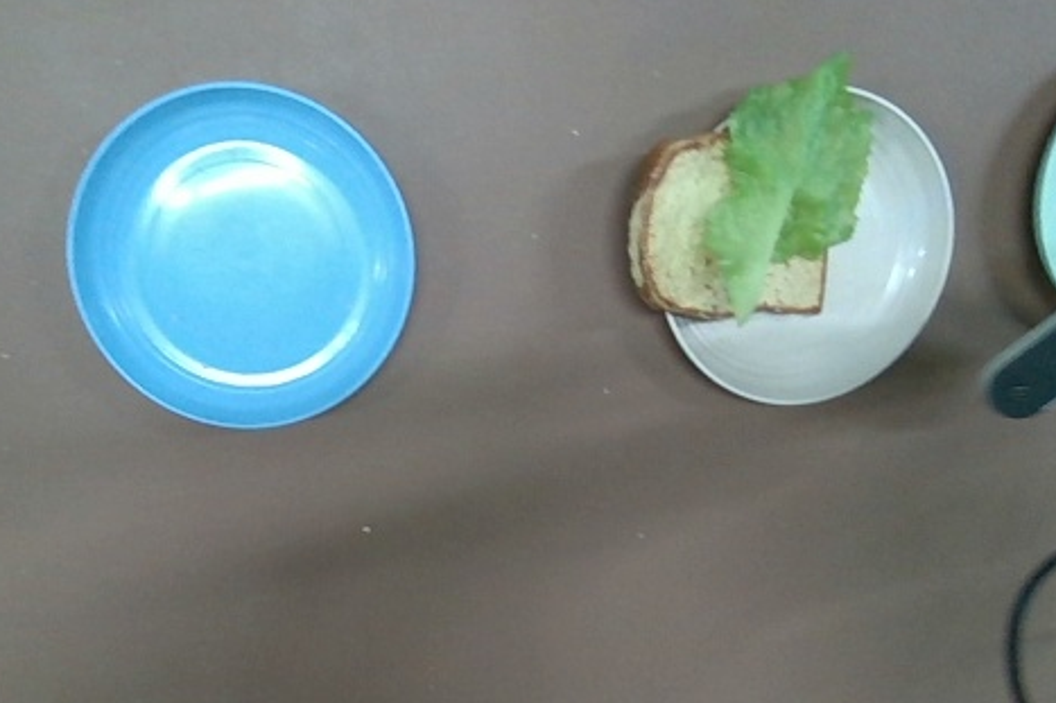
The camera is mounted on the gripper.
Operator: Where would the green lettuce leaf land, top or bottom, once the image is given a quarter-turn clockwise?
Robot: bottom
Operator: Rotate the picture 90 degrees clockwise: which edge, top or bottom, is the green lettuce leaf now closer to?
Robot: bottom
